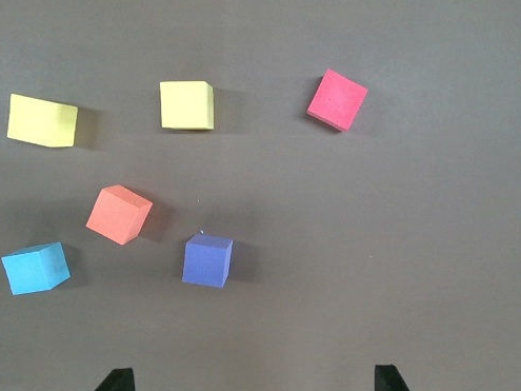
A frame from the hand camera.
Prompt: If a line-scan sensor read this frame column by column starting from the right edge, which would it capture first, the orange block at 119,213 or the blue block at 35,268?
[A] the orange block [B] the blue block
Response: A

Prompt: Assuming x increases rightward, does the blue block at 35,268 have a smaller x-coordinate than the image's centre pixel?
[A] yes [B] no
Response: A

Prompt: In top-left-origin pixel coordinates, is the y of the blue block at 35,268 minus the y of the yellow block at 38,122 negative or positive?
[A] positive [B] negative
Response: A

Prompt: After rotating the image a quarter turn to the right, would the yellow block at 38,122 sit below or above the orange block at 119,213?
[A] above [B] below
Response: A

